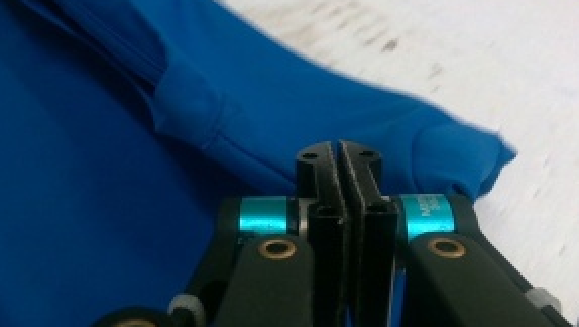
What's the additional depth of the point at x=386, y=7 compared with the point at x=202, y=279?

241 mm.

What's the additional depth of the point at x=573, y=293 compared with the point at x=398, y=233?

88 mm.

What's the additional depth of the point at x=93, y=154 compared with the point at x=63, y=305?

51 mm.

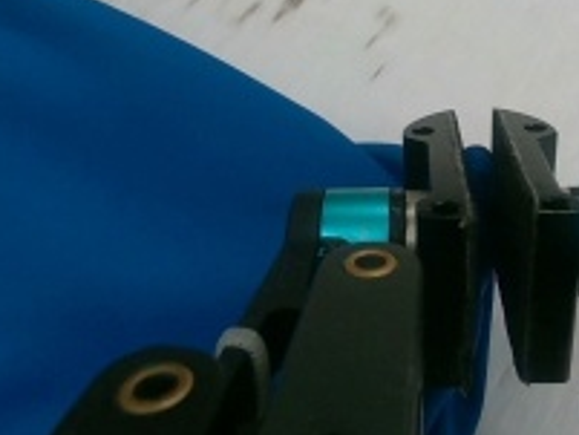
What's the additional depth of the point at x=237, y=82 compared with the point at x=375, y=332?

97 mm.

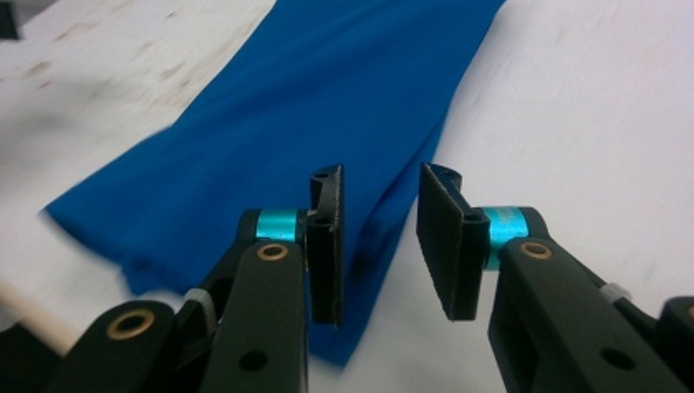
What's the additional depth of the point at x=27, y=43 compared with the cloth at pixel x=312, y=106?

234 mm.

